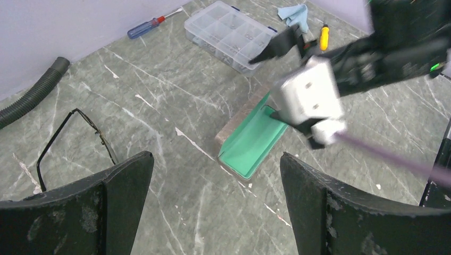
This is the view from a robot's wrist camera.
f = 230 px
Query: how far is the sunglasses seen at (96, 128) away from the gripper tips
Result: I'd put it at 0.352 metres.
